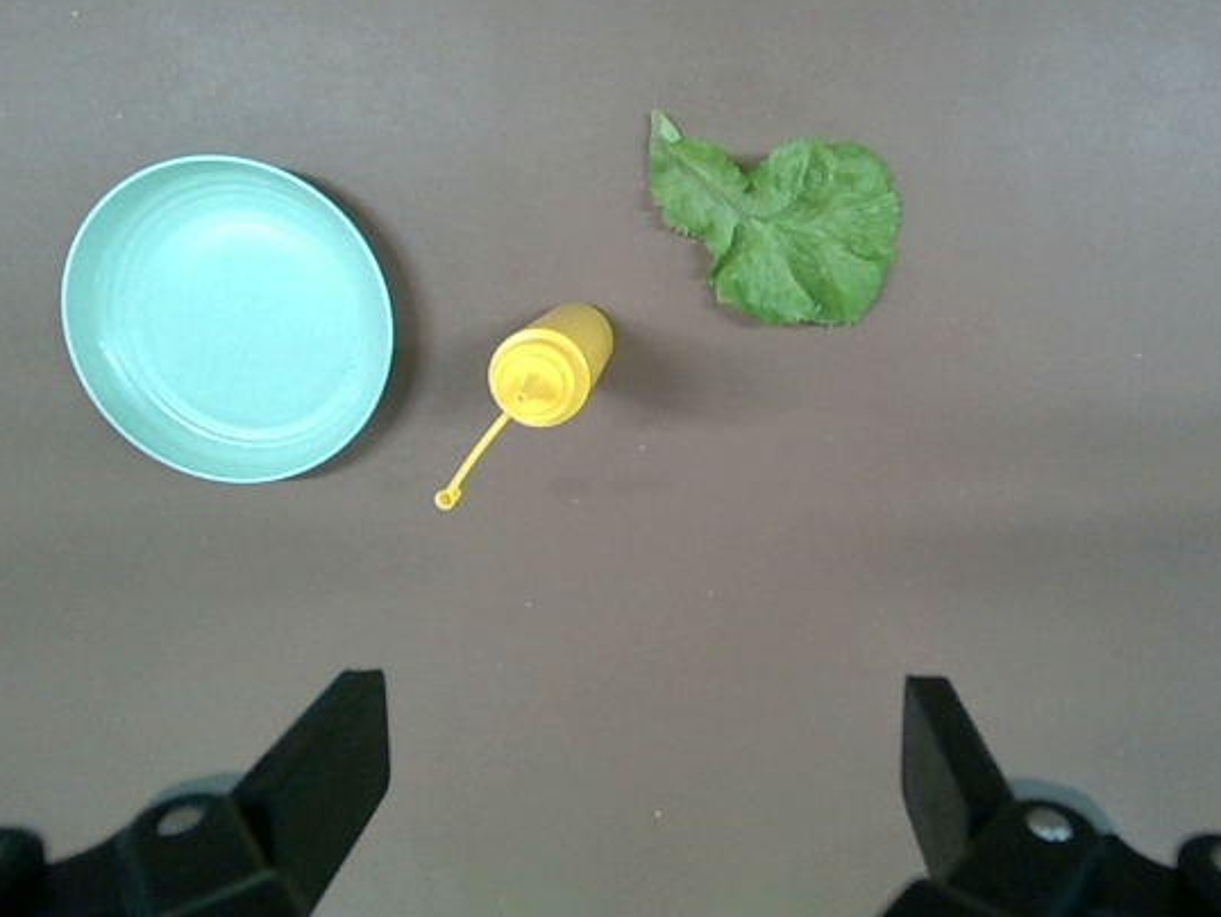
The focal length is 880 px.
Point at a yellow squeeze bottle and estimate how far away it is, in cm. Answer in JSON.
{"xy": [548, 366], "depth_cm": 40.1}
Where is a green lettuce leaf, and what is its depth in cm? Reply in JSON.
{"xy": [800, 234], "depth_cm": 53.1}
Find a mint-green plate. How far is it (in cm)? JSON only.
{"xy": [223, 303], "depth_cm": 54.3}
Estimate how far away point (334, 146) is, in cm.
52.9
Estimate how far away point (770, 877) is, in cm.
62.9
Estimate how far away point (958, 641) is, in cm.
59.1
